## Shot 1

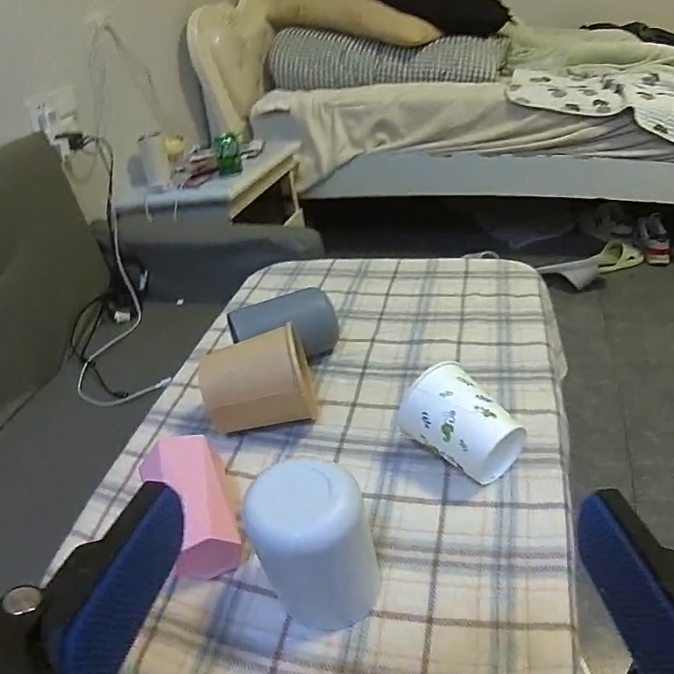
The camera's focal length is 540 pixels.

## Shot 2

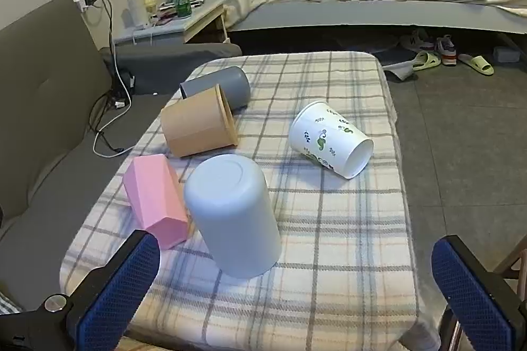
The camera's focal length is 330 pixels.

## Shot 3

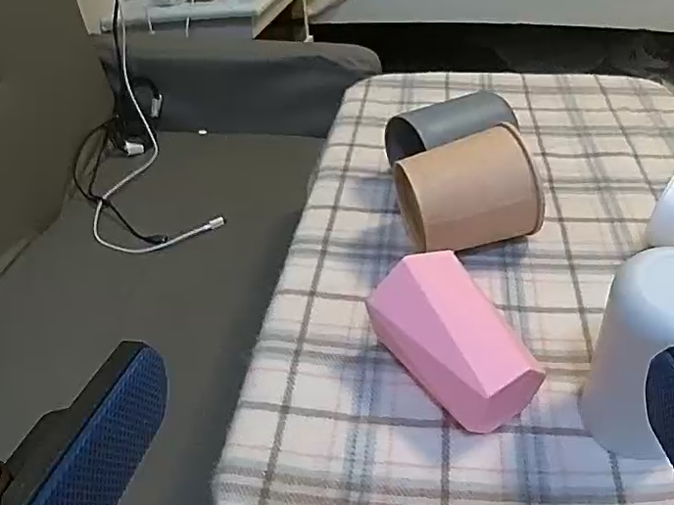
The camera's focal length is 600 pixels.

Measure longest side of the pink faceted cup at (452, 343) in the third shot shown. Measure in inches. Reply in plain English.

4.3 inches or so.

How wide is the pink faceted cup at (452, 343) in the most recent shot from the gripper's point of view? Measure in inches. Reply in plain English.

2.4 inches wide.

